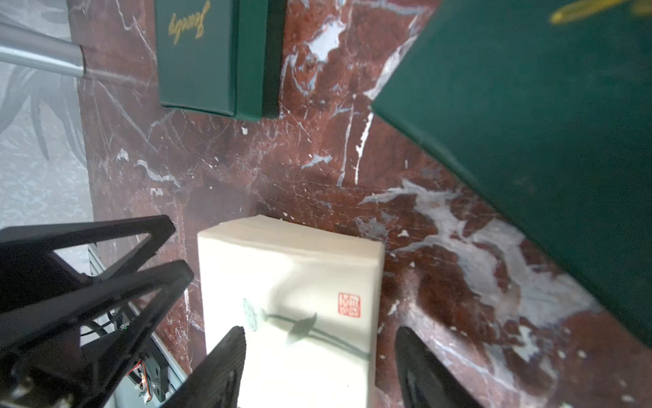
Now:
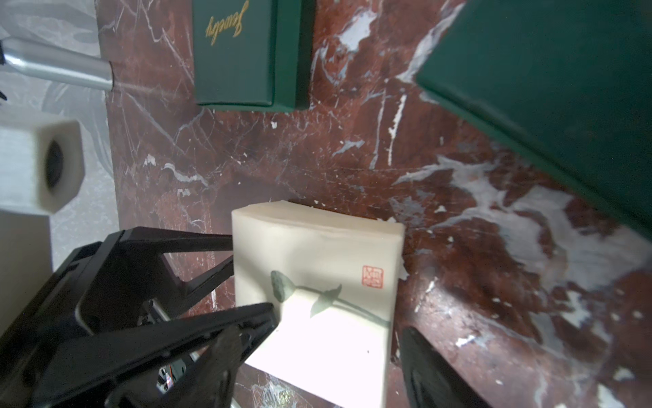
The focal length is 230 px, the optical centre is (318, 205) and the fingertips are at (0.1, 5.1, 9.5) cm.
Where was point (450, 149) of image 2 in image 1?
[414, 173]
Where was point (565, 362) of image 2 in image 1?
[515, 394]
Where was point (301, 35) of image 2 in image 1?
[268, 42]
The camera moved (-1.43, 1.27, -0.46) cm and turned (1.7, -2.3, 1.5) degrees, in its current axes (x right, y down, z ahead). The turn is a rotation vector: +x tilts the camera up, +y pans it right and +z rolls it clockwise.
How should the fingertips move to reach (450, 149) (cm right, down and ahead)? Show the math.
Same point in image 1: (414, 173)
Lens distortion: small
With the camera's turn undone = (414, 173) rotated by (-1.7, 2.3, -1.5) degrees = (424, 177)
Shift in y = 177 - 149 = 28 px
Pixels from centre = 177 - 205 = -28 px
Depth = (focal length * move down - pixels from centre * move ahead) / shift = (230 * 1.27 - (-28) * (-0.46)) / 28 = (292.1 - 12.88) / 28 = 279.22 / 28 = 10.0 cm
Right of the camera = (x - centre x) * depth / focal length = (450 - 318) * 10.0 / 230 = 5.7 cm
Down from the camera = (y - centre y) * depth / focal length = (149 - 205) * 10.0 / 230 = -2.4 cm
From the fingertips = (right, down, depth) - fingertips = (5.7, -2.4, 10.0) - (0.1, 5.1, 9.5) = (5.6, -7.5, 0.5) cm
Would closing now pinch that exact spot? no
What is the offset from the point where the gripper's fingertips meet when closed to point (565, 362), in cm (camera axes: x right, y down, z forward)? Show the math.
Same point in image 1: (515, 394)
Lens distortion: small
With the camera's turn undone = (515, 394) rotated by (-1.7, 2.3, -1.5) degrees = (542, 407)
Shift in y = 407 - 362 = 45 px
Pixels from centre = 407 - 205 = 202 px
Depth = (focal length * move down - pixels from centre * move ahead) / shift = (230 * 1.27 - 202 * (-0.46)) / 45 = (292.1 - (-92.92)) / 45 = 385.02 / 45 = 8.6 cm
Right of the camera: about 9.3 cm
Down from the camera: about 5.5 cm
From the fingertips = (right, down, depth) - fingertips = (9.3, 5.5, 8.6) - (0.1, 5.1, 9.5) = (9.2, 0.4, -0.9) cm
Would closing now pinch that exact spot? no
